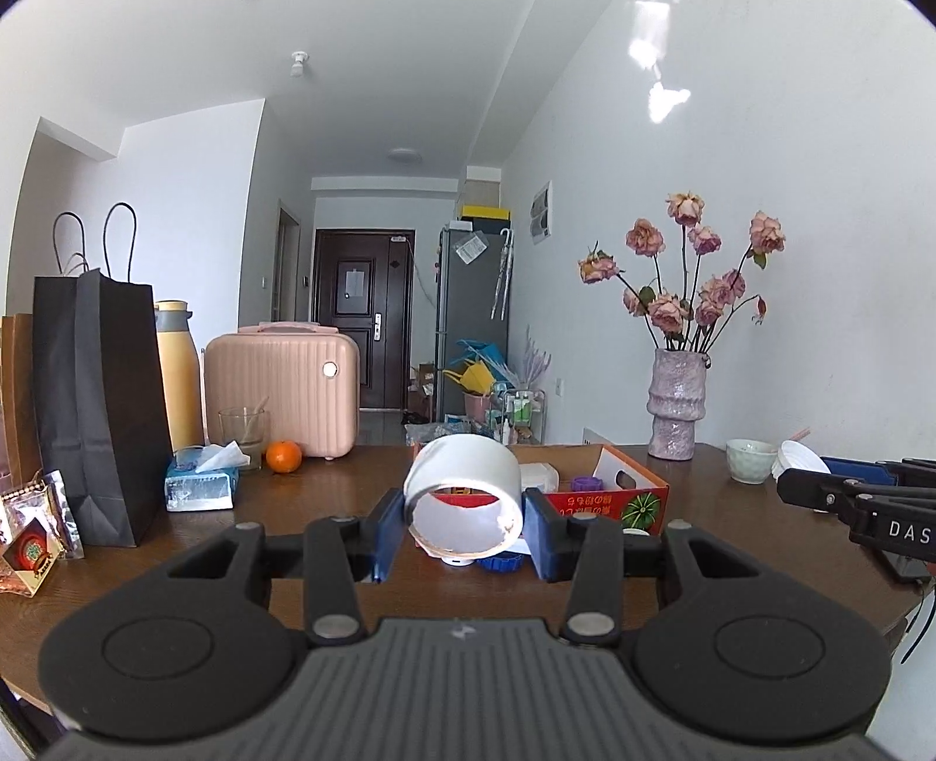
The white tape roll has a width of 34 millimetres.
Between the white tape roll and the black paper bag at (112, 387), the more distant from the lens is the black paper bag.
